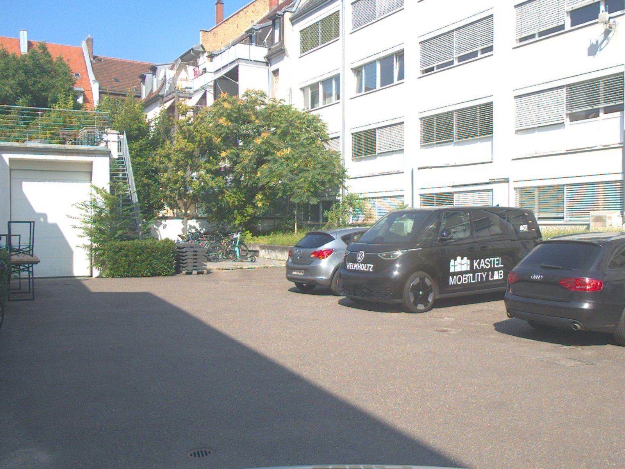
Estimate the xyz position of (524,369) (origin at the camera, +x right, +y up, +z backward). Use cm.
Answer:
(231, -140, -684)

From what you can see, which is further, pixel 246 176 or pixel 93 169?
pixel 246 176

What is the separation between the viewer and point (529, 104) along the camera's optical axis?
21.7 meters

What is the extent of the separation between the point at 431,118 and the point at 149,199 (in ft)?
48.2

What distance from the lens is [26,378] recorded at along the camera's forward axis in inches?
258

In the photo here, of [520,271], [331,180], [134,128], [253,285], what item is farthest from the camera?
[134,128]

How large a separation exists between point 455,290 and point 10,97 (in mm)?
42921

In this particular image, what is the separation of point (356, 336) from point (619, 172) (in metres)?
13.5

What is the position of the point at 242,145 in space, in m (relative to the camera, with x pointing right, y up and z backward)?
(-3.31, 4.05, -30.15)

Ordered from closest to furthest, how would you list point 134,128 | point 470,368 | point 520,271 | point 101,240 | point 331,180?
point 470,368 → point 520,271 → point 101,240 → point 331,180 → point 134,128

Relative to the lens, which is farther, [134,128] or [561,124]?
[134,128]

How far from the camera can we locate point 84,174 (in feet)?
70.0

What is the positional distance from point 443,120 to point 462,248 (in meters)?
16.5

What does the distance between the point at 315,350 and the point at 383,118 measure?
22226 millimetres

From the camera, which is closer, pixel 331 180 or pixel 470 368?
pixel 470 368

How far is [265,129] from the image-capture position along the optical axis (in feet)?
109

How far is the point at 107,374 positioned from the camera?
670cm

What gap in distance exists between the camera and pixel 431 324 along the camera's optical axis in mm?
10271

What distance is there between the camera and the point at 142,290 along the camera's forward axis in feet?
51.4

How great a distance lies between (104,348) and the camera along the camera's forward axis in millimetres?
8043

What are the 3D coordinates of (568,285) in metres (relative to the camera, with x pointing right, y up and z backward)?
(3.32, -0.62, -8.10)

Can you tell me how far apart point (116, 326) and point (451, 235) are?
609 centimetres

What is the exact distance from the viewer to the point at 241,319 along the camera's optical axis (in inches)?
416
